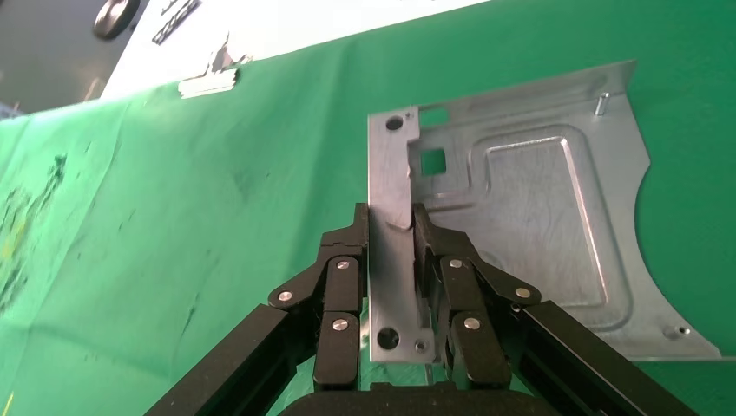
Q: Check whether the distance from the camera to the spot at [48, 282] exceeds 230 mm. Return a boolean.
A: True
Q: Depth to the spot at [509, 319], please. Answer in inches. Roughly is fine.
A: 4 in
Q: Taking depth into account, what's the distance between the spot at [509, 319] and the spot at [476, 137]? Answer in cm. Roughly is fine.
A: 10 cm
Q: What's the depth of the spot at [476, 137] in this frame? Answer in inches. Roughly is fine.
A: 7 in
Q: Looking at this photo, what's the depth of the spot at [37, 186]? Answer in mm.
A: 433 mm
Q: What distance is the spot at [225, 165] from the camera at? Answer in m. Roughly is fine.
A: 0.29 m
